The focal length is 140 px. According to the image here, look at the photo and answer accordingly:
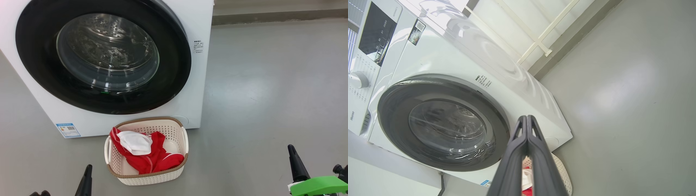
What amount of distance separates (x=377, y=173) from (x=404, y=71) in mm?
1241

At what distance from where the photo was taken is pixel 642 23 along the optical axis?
671 mm

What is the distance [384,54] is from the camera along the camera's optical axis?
385 millimetres

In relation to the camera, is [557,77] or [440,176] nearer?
[557,77]

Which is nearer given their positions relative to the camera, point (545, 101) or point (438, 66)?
point (438, 66)

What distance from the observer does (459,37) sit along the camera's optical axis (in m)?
0.433

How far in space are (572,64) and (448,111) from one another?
0.873m

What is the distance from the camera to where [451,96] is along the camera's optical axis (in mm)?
425

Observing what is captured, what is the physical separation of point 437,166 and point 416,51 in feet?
1.617

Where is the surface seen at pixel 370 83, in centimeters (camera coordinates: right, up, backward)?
(-51.0, 4.9, -42.9)

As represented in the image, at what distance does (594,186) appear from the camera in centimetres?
43.4

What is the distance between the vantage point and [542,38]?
1.132 metres

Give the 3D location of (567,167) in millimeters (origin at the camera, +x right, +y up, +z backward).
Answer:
(185, -288, -554)

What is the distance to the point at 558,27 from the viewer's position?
1.230 metres

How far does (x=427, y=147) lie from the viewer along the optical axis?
0.575 meters

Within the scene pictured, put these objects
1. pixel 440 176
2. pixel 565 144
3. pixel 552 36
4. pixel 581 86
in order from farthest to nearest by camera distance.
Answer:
pixel 440 176 → pixel 552 36 → pixel 581 86 → pixel 565 144

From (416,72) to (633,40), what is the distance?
0.952 meters

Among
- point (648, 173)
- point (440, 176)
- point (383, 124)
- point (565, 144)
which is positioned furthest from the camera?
point (440, 176)

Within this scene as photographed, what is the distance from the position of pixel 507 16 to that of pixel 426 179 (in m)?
1.736

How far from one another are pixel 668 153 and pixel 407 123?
836 millimetres

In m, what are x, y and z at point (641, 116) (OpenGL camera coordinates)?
(0.401, -0.063, -0.441)

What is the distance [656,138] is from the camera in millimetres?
377
